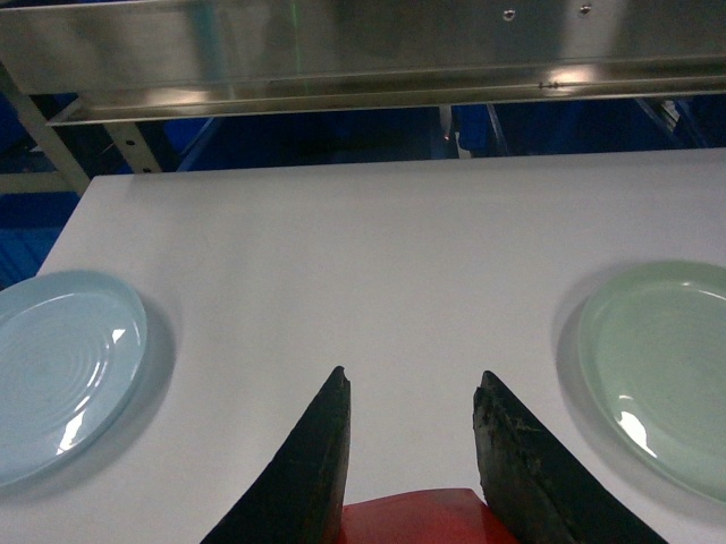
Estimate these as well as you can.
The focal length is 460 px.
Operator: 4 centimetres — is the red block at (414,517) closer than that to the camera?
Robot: no
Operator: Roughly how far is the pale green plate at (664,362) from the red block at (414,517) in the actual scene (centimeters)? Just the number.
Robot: 32.8
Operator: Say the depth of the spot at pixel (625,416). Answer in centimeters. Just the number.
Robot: 30.9
